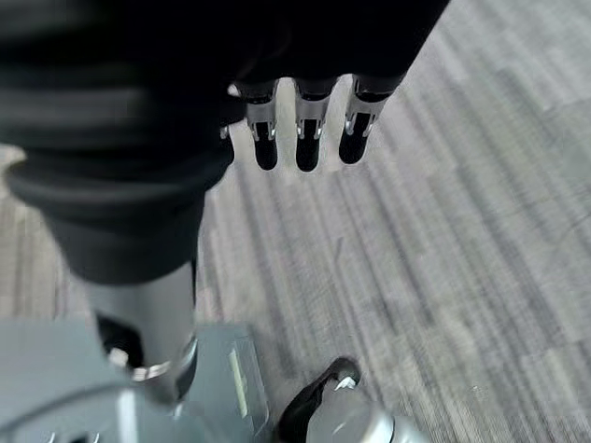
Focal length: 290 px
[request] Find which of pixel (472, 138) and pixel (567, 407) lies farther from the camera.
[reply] Pixel (472, 138) is the farther one.
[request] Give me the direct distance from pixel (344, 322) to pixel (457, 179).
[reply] 39.1 cm or so.
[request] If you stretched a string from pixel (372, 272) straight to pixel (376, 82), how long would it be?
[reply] It comes to 55.0 cm.
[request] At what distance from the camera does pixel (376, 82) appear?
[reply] About 9.9 cm.
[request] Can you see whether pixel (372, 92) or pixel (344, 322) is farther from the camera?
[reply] It's pixel (344, 322).
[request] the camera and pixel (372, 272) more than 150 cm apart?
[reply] no
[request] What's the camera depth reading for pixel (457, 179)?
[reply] I'd estimate 66.4 cm.
